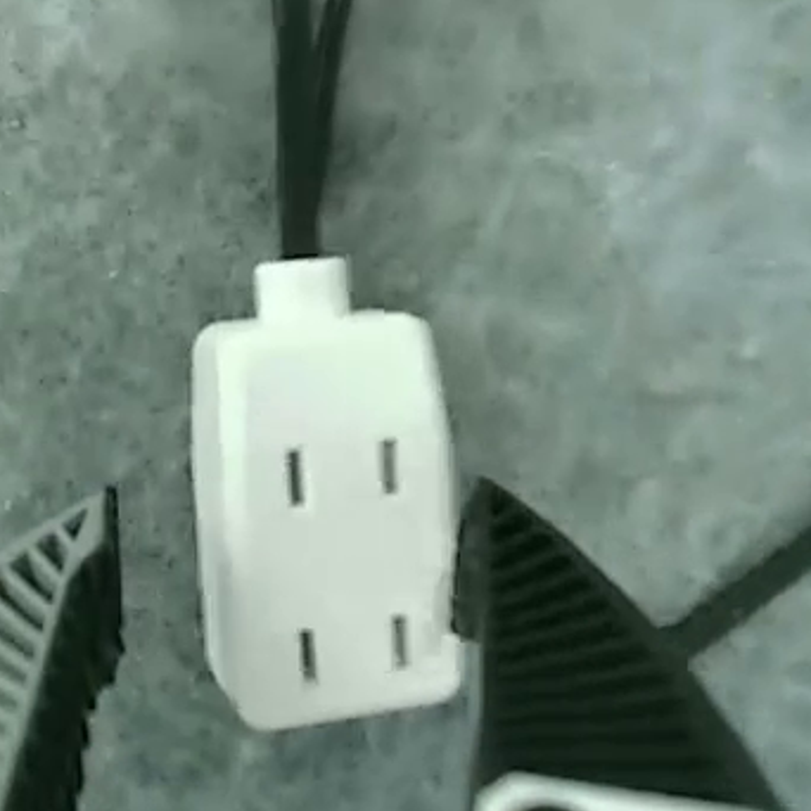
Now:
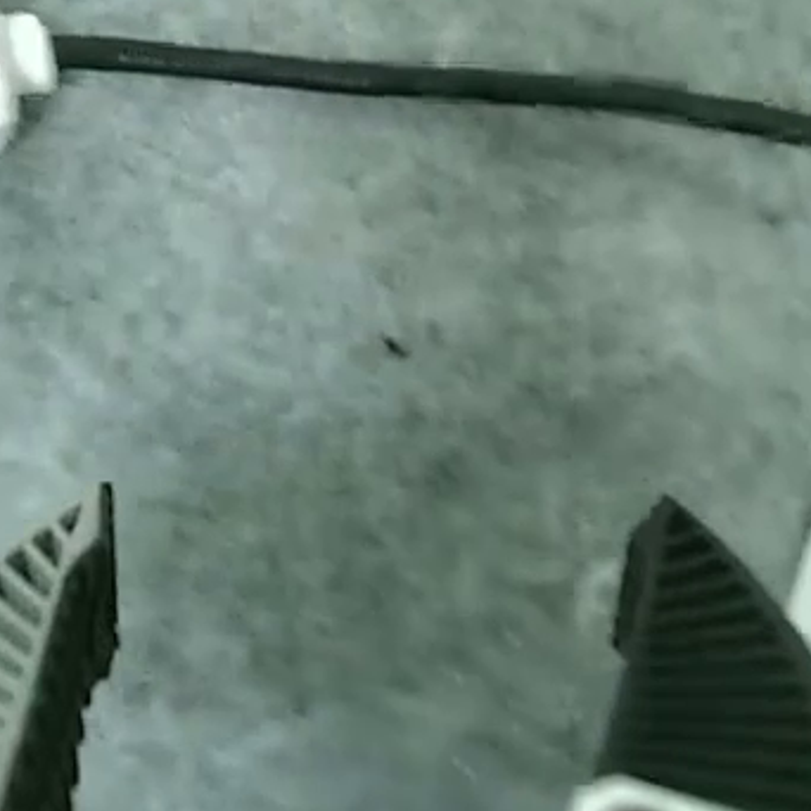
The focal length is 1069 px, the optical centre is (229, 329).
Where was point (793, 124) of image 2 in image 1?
out of view
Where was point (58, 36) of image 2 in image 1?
out of view
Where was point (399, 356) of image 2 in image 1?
out of view
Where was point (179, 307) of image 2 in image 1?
out of view
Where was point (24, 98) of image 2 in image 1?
out of view
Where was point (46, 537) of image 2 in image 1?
on the gripper
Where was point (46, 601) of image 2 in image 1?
on the gripper
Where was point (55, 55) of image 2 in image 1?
out of view
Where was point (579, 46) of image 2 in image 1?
out of view
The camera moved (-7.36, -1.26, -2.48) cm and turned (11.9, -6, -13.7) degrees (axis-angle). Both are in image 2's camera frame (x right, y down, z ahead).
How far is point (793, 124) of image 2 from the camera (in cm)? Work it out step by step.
In image 1: out of view, so can't triangulate
Depth ≈ 17.8 cm
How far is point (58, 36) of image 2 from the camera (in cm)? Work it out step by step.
In image 1: out of view, so can't triangulate
Depth ≈ 16.9 cm
